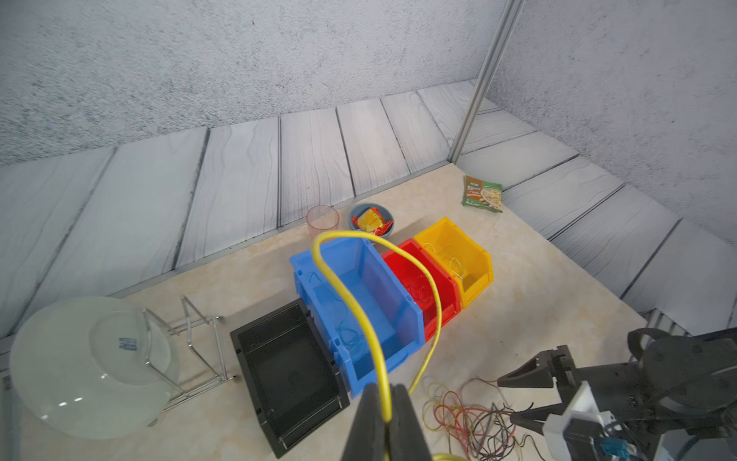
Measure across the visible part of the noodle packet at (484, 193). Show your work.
True span ~ 12.0 cm
Edges: (464, 189), (501, 198)
Span in the image = sqrt((501 - 464)**2 + (198 - 189)**2) = 38 px
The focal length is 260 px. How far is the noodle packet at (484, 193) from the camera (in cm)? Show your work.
Depth = focal length * true span / span in the image = 260 * 12.0 / 38 = 82.1 cm
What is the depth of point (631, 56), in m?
0.555
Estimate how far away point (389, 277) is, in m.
0.470
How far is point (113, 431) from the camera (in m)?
0.262
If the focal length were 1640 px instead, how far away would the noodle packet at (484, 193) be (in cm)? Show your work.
Depth = focal length * true span / span in the image = 1640 * 12.0 / 38 = 517.9 cm
